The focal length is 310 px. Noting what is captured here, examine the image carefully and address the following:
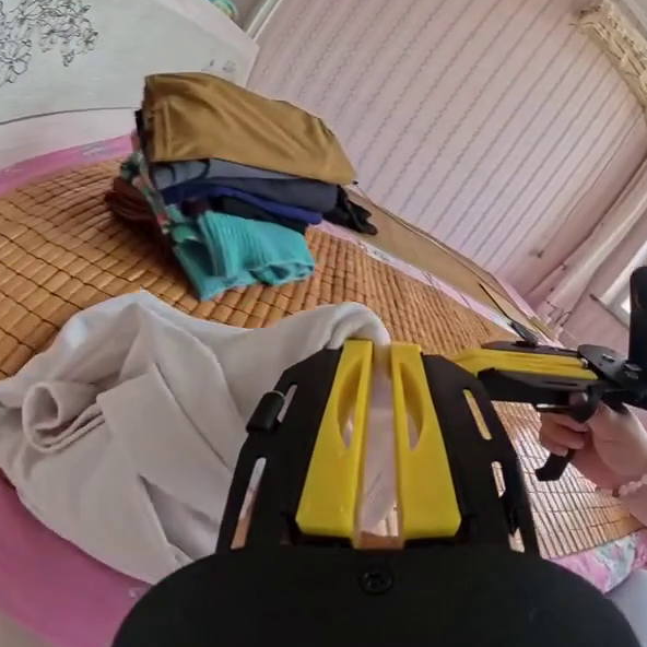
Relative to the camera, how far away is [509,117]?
1591 millimetres

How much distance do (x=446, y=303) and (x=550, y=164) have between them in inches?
71.61

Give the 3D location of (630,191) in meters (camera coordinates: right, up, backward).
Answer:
(2.481, 1.189, -1.580)

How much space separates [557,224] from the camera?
1.986 m

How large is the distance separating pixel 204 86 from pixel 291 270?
0.351 m

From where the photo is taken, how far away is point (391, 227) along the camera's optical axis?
63.35 inches

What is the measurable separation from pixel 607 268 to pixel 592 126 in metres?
1.213

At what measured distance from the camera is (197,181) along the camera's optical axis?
384mm

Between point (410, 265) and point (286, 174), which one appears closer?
point (286, 174)

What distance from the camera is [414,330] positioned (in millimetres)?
730

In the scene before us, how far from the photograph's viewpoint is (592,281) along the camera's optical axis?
1.949m

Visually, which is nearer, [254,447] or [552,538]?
[254,447]

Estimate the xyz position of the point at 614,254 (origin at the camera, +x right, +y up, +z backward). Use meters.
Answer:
(2.417, 0.646, -1.791)

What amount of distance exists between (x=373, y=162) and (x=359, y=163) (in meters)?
0.098

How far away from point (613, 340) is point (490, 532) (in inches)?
105.52

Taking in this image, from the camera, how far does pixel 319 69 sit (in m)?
1.602

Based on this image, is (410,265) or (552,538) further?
(410,265)

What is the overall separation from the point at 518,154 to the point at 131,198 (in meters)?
2.348

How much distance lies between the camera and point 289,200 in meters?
0.522

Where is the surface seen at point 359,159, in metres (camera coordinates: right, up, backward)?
(0.200, 1.107, -1.909)

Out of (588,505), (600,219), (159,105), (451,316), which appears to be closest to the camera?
(159,105)

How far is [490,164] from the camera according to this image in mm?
1814

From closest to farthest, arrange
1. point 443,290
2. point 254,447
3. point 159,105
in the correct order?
point 254,447 < point 159,105 < point 443,290
